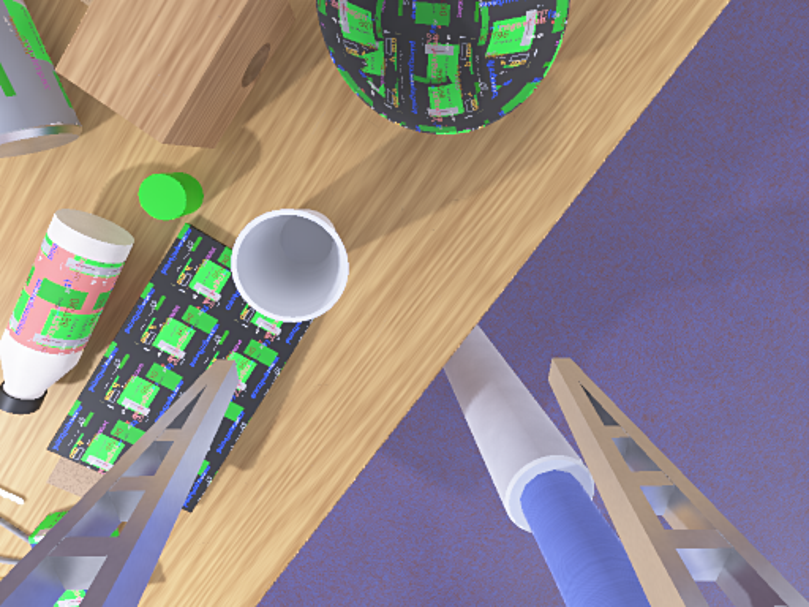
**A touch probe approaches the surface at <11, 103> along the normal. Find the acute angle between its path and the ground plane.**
58 degrees

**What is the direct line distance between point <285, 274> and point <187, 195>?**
8.5 centimeters

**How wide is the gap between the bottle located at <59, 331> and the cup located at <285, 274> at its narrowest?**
9.8 centimeters

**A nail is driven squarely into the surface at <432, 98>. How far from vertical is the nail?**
50 degrees

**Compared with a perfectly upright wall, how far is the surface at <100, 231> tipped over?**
1 degree

